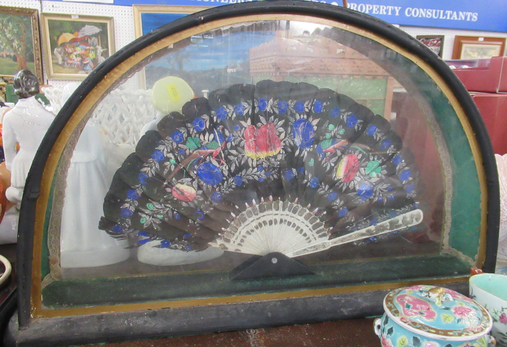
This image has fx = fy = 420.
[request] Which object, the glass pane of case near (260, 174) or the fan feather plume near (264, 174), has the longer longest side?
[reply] The glass pane of case.
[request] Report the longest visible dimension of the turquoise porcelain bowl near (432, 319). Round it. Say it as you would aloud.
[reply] Thirteen centimetres.
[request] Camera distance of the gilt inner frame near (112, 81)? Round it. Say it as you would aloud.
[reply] Fifty-three centimetres.
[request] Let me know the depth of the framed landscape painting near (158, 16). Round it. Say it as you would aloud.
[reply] One hundred thirteen centimetres.
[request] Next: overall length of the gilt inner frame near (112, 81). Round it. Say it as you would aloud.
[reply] Fifty-eight centimetres.
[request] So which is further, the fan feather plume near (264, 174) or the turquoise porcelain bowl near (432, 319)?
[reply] The fan feather plume.
